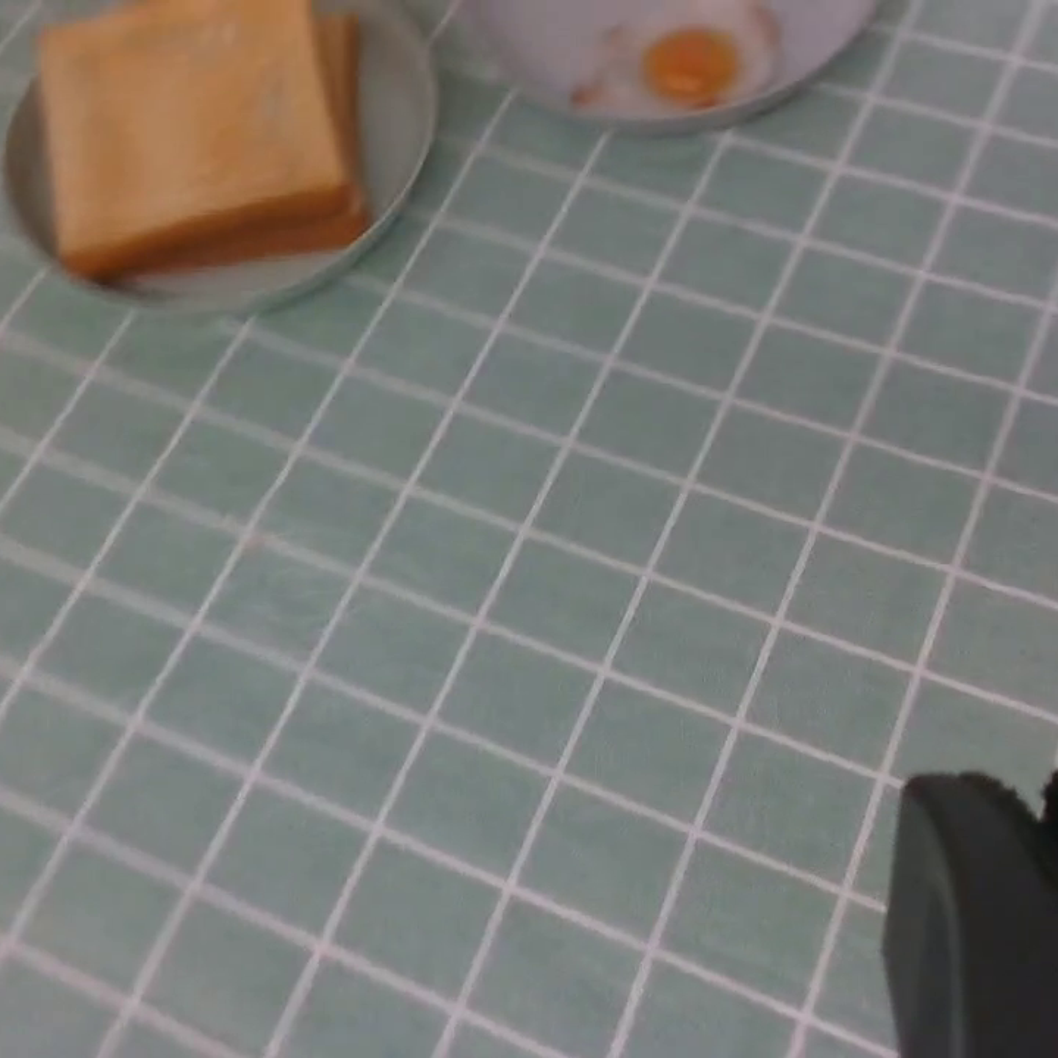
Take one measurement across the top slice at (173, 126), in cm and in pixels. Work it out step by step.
True size ≈ 11.8 cm
Endpoints: (49, 157), (326, 89)
Size in the image = sqrt((326 - 49)^2 + (157 - 89)^2) = 285 px
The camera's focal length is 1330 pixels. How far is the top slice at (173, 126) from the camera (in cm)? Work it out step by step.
Distance from the camera = focal length * true size / size in the image = 1330 * 11.8 / 285 = 55.1 cm
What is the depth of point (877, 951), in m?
0.41
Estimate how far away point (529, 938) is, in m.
0.42
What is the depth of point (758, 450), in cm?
49.6
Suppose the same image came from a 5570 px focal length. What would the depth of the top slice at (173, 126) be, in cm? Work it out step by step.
Distance from the camera = focal length * true size / size in the image = 5570 * 11.8 / 285 = 230.6 cm
